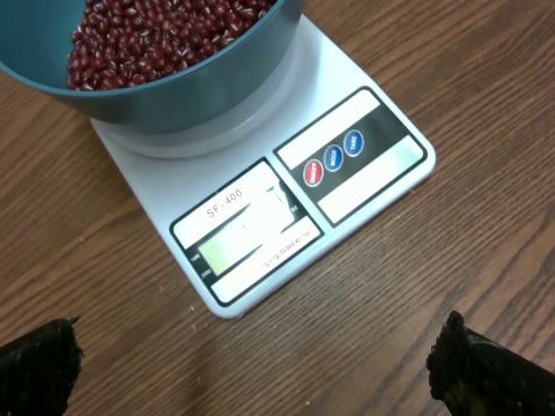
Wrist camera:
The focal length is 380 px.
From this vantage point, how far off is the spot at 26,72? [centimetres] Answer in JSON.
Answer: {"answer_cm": 17.4}
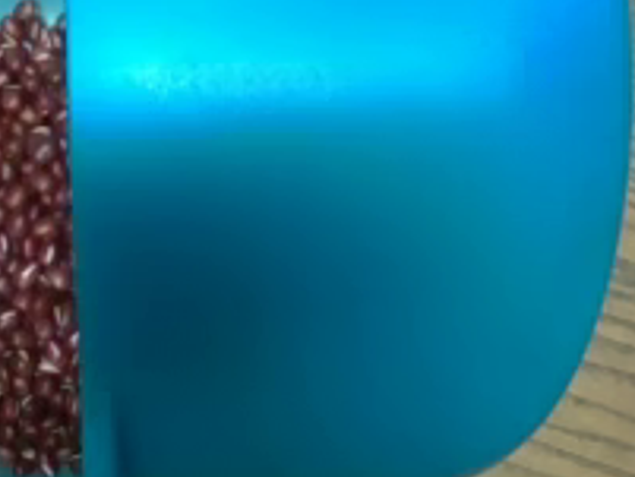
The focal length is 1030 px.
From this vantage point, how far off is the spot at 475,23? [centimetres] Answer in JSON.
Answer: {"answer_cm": 7.9}
